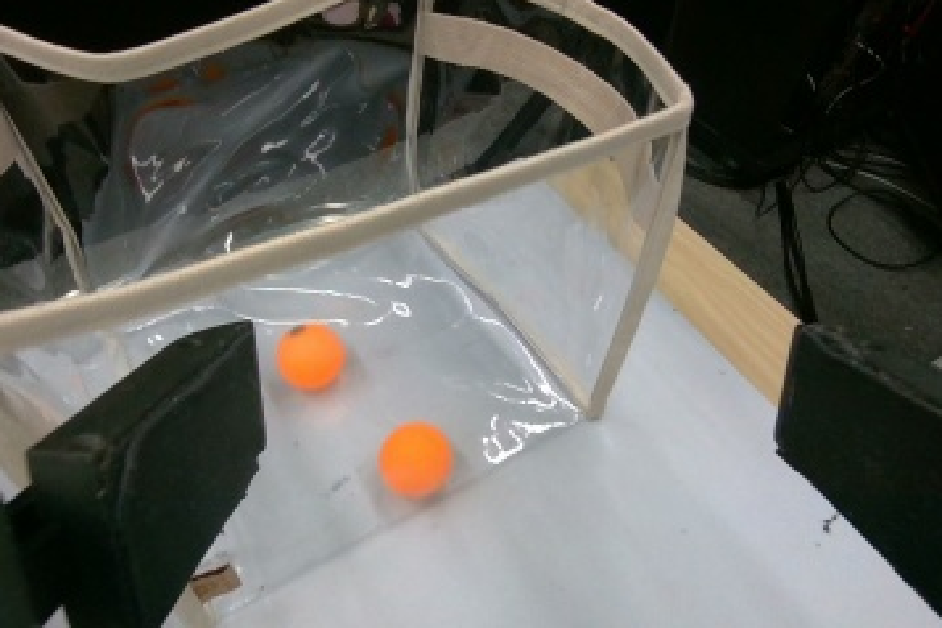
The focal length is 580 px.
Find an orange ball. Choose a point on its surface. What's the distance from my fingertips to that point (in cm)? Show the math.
Where the fingertips would meet: pixel (516, 344), depth: about 11.2 cm
Orange ball: pixel (415, 452), depth: about 30.1 cm
Ahead = object depth - fingertip depth = 30.1 - 11.2 = 18.9 cm
Right of the fingertips: about -3.8 cm
Down from the fingertips: about 6.8 cm
Straight-line distance = sqrt(ahead^2 + right^2 + down^2) = sqrt(18.9^2 + (-3.8)^2 + 6.8^2) = 20.4 cm
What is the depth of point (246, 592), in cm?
28.7
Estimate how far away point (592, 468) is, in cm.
33.8
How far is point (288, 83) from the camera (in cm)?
28.8
